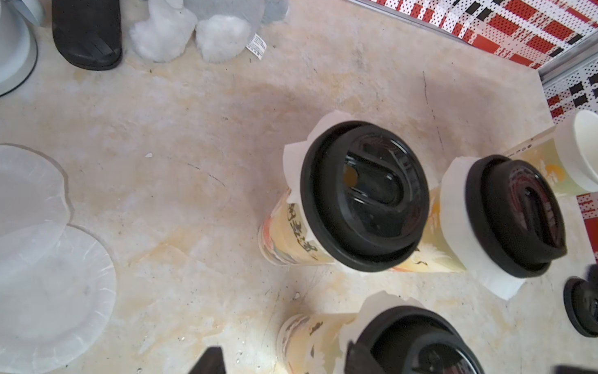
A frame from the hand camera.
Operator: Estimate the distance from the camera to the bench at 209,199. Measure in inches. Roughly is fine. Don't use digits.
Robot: twelve inches
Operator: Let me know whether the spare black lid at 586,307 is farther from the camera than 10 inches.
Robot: yes
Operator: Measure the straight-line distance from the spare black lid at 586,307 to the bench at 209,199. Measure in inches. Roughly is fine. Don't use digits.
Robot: twenty-five inches
